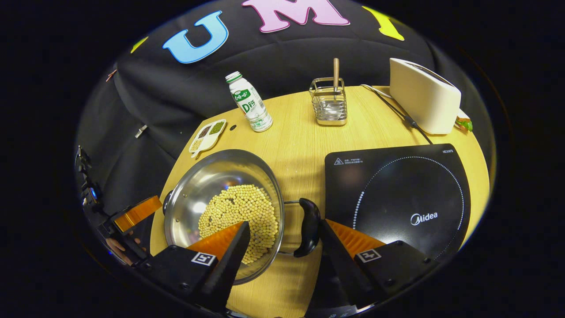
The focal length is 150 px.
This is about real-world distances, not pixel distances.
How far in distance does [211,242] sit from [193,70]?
0.77m

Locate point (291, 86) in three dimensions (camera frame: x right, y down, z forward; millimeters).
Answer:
(41, -406, 574)

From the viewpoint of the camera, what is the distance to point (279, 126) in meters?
0.40

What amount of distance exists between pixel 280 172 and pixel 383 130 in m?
0.27

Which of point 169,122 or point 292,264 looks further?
point 169,122

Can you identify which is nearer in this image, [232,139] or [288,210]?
[288,210]

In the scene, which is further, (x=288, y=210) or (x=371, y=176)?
(x=288, y=210)

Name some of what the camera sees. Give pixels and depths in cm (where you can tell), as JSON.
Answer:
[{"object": "induction cooktop", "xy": [397, 194], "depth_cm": 13.8}, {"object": "wire holder", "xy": [329, 102]}, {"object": "white toaster", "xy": [423, 95]}]

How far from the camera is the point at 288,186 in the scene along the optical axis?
0.28 m

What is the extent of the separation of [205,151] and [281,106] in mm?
340

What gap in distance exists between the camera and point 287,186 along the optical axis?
0.28 m

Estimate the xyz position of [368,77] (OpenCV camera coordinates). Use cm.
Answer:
(41.3, -46.9, 46.2)

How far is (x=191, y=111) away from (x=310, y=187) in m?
0.79

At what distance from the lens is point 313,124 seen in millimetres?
355

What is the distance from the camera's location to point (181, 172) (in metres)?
0.46

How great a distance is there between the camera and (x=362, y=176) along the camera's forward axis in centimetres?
17.5

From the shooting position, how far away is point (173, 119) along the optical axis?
25.44 inches

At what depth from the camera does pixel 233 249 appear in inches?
3.45
